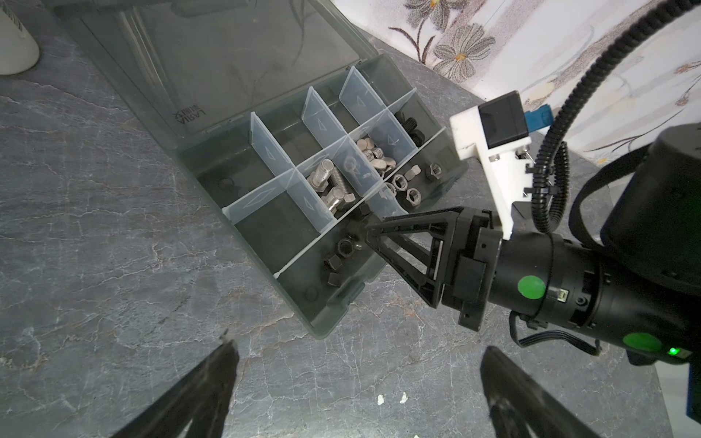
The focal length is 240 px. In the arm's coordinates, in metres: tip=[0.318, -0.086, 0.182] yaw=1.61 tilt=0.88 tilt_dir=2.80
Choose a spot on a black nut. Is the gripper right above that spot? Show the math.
Black nut: pixel (332, 262)
Spot straight below the gripper: (282, 327)
Gap right in the picture ≈ 0.044 m
Gap up in the picture ≈ 0.061 m
Picture right, in the arm's axes = (cos(yaw), sin(yaw)) = (cos(1.61), sin(1.61)) = (-0.039, 0.999)
Picture up, in the arm's axes = (-sin(yaw), cos(yaw)) = (-0.999, -0.039)
Move = gap right × picture right + gap up × picture up = 0.044 × (-0.039, 0.999) + 0.061 × (-0.999, -0.039) = (-0.063, 0.042) m
Goal = tip + move = (0.318, -0.086) + (-0.063, 0.042) = (0.255, -0.044) m
Distance to move = √((-0.063)² + 0.042²) = 0.076 m
Lined up (within 0.02 m)? 0.076 ≥ 0.02, so no
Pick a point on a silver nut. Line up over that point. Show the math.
Silver nut: pixel (414, 171)
Spot straight below the gripper: (282, 327)
Gap right in the picture ≈ 0.156 m
Gap up in the picture ≈ 0.184 m
Picture right, in the arm's axes = (cos(yaw), sin(yaw)) = (cos(1.61), sin(1.61)) = (-0.039, 0.999)
Picture up, in the arm's axes = (-sin(yaw), cos(yaw)) = (-0.999, -0.039)
Move = gap right × picture right + gap up × picture up = 0.156 × (-0.039, 0.999) + 0.184 × (-0.999, -0.039) = (-0.190, 0.149) m
Goal = tip + move = (0.318, -0.086) + (-0.190, 0.149) = (0.128, 0.063) m
Distance to move = √((-0.190)² + 0.149²) = 0.241 m
Lined up already (within 0.02 m)? 0.241 ≥ 0.02, so no
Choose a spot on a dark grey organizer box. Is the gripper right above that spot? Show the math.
Dark grey organizer box: pixel (249, 157)
Spot straight below the gripper: (282, 327)
Gap right in the picture ≈ -0.052 m
Gap up in the picture ≈ 0.166 m
Picture right, in the arm's axes = (cos(yaw), sin(yaw)) = (cos(1.61), sin(1.61)) = (-0.039, 0.999)
Picture up, in the arm's axes = (-sin(yaw), cos(yaw)) = (-0.999, -0.039)
Move = gap right × picture right + gap up × picture up = -0.052 × (-0.039, 0.999) + 0.166 × (-0.999, -0.039) = (-0.164, -0.058) m
Goal = tip + move = (0.318, -0.086) + (-0.164, -0.058) = (0.154, -0.144) m
Distance to move = √((-0.164)² + (-0.058)²) = 0.174 m
Lined up (within 0.02 m)? 0.174 ≥ 0.02, so no
